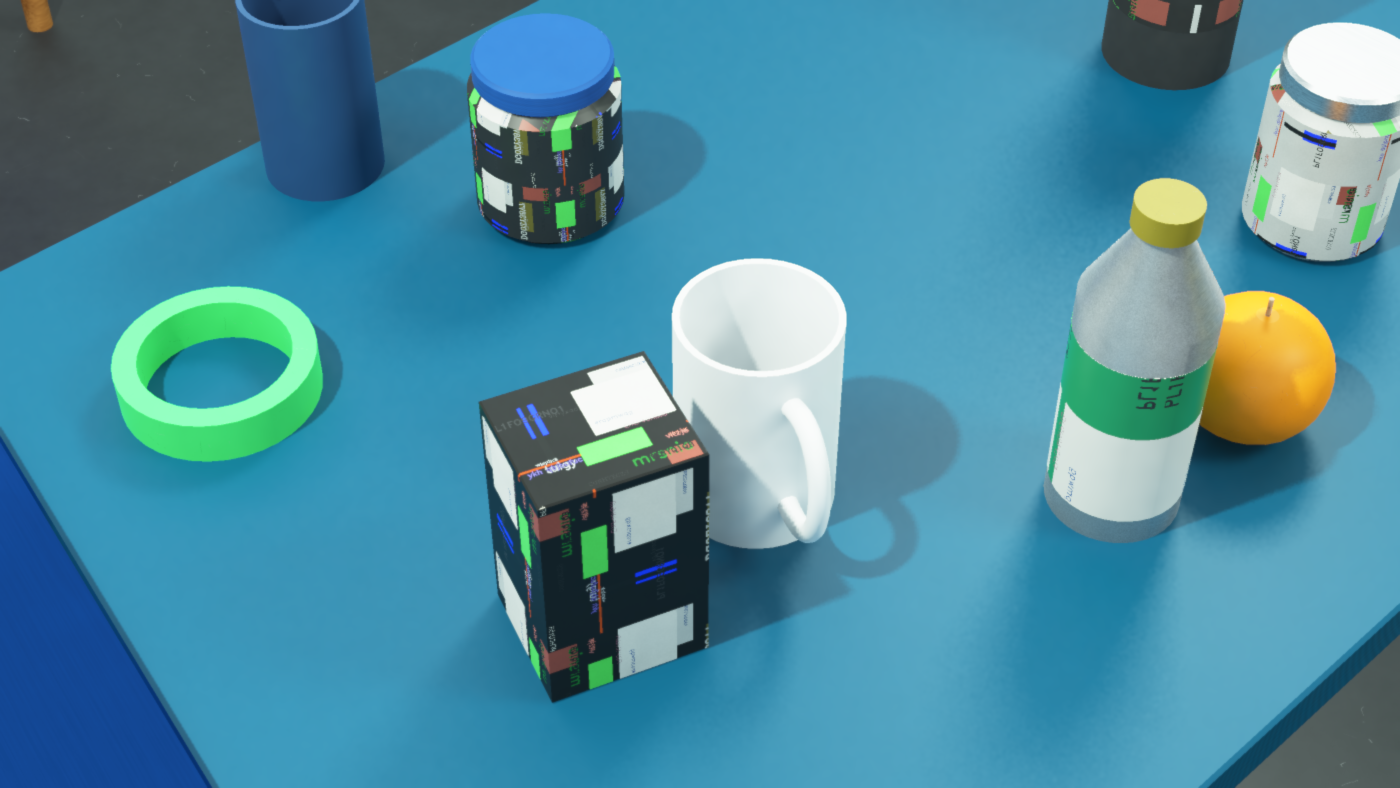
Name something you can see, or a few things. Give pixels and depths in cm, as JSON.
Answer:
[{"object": "box", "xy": [598, 523], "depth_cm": 85.7}, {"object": "bottle", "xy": [1136, 372], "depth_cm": 91.4}]

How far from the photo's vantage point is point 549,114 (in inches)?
42.40

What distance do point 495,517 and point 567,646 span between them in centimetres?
6.5

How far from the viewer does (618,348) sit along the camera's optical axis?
3.553ft

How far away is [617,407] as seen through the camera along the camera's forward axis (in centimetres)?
87.6

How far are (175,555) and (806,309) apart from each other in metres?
0.312

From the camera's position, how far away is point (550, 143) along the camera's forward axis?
3.562 ft

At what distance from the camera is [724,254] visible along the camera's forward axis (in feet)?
3.723

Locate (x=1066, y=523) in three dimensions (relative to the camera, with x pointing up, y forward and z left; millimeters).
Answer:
(-61, 996, -171)

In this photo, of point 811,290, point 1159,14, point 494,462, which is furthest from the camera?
point 1159,14

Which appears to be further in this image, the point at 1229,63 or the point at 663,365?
the point at 1229,63

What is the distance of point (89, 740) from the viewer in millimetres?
894

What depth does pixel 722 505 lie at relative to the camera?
3.186 feet

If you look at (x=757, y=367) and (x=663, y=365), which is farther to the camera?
(x=663, y=365)

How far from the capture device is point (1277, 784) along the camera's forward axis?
1.674 m

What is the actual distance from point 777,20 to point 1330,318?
385mm

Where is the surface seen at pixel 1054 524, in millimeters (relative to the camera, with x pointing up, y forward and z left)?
(-61, 998, -166)

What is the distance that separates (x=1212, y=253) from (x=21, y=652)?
2.081 feet
